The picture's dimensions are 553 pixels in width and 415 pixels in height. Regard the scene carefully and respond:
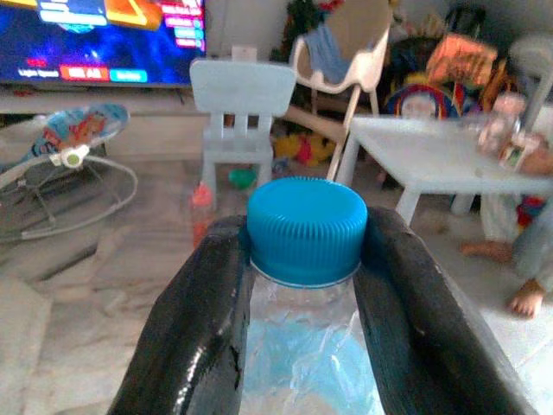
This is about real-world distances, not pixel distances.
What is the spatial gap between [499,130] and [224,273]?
1330 mm

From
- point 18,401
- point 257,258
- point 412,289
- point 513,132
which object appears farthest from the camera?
point 513,132

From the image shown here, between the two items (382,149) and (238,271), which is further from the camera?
(382,149)

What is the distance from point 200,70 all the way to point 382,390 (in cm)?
124.0

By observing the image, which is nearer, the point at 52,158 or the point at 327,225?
the point at 327,225

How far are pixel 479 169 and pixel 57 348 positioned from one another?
132.6cm

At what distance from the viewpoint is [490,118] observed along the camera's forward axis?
117.1 cm

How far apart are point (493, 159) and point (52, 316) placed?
4.785 ft

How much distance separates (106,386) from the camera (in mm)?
871

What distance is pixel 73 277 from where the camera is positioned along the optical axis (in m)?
1.12

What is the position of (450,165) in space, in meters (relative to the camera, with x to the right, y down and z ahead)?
(0.539, -0.120, 1.084)

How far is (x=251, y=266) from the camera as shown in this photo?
85 mm

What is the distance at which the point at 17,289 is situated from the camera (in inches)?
41.75

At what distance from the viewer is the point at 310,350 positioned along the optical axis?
0.10 meters

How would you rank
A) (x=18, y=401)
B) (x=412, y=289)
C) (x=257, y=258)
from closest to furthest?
(x=412, y=289)
(x=257, y=258)
(x=18, y=401)

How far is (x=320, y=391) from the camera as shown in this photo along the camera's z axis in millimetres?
101

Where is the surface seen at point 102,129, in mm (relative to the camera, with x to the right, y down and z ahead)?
(-689, -295, 1367)

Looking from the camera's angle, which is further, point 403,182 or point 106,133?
point 106,133

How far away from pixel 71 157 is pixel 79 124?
0.31m

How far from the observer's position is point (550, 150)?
113.2 cm

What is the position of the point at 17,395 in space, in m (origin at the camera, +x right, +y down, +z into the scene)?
(-0.626, 0.460, 0.841)

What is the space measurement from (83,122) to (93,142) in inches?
9.03

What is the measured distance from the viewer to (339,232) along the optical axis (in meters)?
0.08
